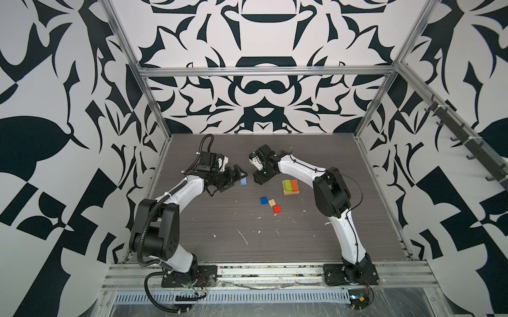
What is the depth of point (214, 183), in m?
0.774
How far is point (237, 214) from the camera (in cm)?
91.4
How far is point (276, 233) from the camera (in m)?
0.860
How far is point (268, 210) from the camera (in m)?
0.927
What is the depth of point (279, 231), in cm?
86.6
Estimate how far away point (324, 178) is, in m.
0.618
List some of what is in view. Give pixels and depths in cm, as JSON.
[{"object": "lime green wood block", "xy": [287, 182], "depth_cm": 99.2}, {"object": "small natural wood cube", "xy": [272, 202], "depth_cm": 93.5}, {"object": "dark blue wood cube", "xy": [264, 200], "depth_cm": 94.3}]
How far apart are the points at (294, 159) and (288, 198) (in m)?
0.313
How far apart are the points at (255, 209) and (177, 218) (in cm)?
49.6
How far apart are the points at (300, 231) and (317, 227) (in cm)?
7.8
